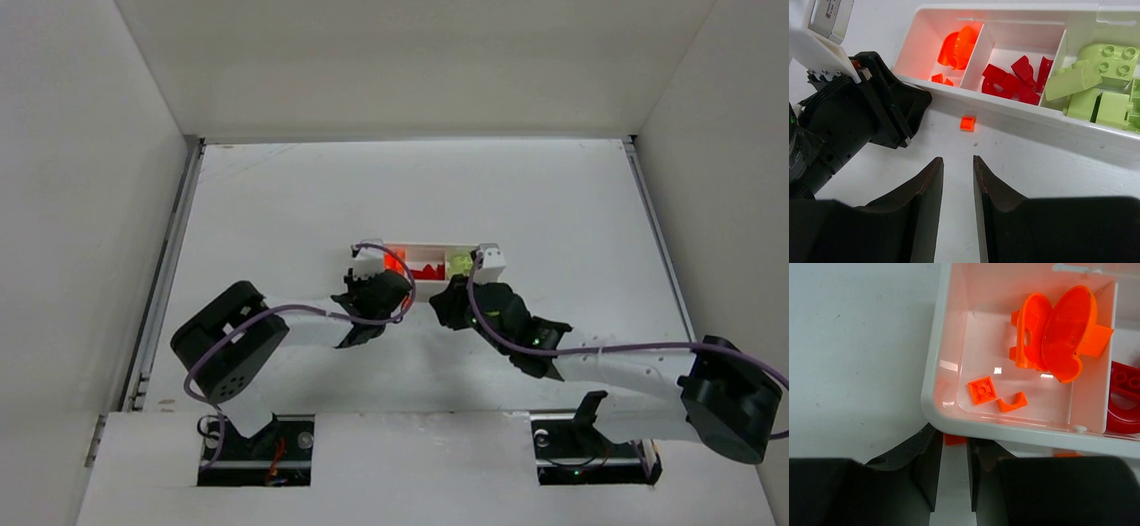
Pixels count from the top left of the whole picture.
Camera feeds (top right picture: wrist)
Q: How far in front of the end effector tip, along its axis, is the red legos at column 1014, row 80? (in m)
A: Approx. 0.100 m.
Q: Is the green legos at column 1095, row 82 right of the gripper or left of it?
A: Right.
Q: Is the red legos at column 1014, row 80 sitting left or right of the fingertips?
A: Right.
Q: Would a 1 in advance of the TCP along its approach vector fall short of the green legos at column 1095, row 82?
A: Yes.
